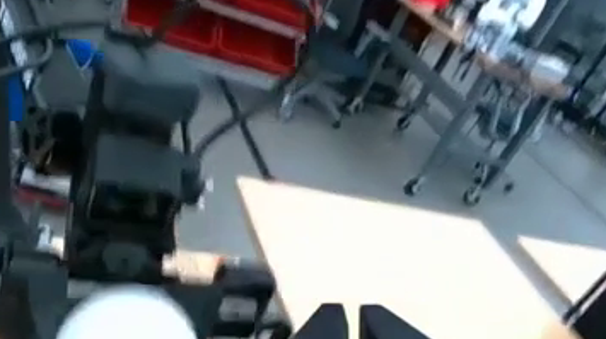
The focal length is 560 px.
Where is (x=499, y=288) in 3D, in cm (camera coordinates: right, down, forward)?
(45.0, 27.6, 124.9)

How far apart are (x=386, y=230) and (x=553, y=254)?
790 mm

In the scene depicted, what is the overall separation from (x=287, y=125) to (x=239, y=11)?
0.78 meters

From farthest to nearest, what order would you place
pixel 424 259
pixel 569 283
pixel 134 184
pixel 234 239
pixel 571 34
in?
pixel 571 34 → pixel 234 239 → pixel 569 283 → pixel 424 259 → pixel 134 184

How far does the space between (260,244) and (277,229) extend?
0.241 ft

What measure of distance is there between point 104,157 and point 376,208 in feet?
3.51

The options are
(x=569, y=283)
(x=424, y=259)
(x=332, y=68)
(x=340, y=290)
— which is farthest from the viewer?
(x=332, y=68)

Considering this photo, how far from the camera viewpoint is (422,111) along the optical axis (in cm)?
396.6

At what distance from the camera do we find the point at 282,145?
339.6 cm

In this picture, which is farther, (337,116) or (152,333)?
(337,116)

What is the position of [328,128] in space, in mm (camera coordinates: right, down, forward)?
(175, -274, 3907)

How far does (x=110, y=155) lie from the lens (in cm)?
30.5

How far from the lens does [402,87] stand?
4210 millimetres

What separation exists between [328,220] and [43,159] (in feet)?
2.79

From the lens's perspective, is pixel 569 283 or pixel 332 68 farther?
pixel 332 68

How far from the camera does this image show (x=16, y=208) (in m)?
0.61

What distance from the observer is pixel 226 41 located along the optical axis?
3.43 m

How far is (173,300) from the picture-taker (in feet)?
1.01

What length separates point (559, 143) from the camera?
618.0cm

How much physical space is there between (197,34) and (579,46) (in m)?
4.52

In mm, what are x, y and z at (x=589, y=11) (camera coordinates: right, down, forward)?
(2950, -1618, 5882)

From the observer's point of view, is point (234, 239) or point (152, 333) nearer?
point (152, 333)

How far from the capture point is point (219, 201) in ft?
8.56
